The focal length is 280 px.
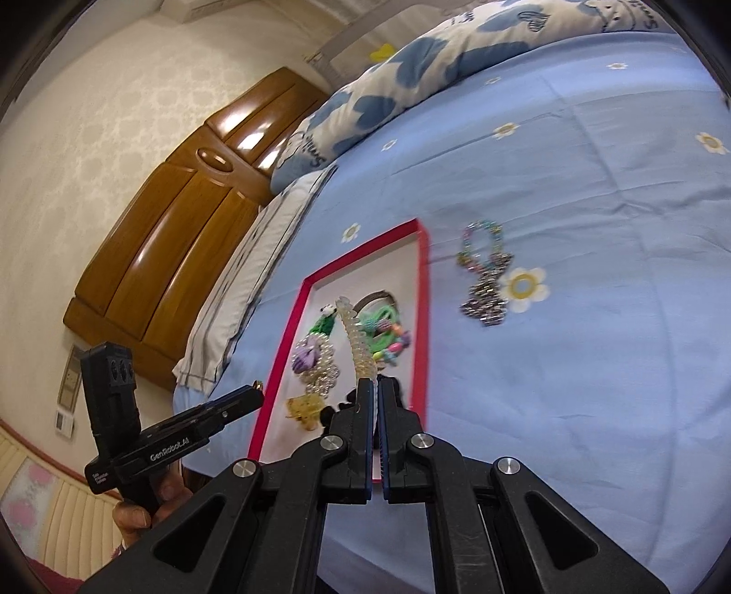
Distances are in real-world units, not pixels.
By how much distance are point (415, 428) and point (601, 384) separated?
0.438ft

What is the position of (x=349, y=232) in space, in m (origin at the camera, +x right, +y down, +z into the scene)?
(-0.039, -0.147, 0.488)

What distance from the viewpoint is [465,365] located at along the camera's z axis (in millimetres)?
210

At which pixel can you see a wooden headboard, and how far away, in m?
(192, 215), 0.882 m

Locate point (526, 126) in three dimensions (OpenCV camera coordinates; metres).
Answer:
(0.230, -0.281, 0.303)

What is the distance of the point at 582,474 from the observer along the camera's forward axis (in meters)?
0.11

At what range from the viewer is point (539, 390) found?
6.21 inches

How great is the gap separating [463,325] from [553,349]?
8.4cm

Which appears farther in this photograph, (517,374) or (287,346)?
(287,346)

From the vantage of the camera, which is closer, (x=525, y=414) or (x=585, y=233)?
(x=525, y=414)

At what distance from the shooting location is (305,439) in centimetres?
27.3

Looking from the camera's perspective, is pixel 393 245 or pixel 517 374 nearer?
pixel 517 374

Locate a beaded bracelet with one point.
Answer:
(484, 274)

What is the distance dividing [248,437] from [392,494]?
36.4 centimetres

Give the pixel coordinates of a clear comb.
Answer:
(359,347)

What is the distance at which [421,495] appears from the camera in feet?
0.21

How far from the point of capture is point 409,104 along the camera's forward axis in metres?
0.68

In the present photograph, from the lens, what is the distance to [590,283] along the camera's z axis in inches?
6.51

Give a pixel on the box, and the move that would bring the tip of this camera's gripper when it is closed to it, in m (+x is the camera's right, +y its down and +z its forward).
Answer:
(423, 293), offset (0.048, -0.057, 0.138)

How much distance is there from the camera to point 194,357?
0.63m

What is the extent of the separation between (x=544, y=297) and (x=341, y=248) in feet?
1.17
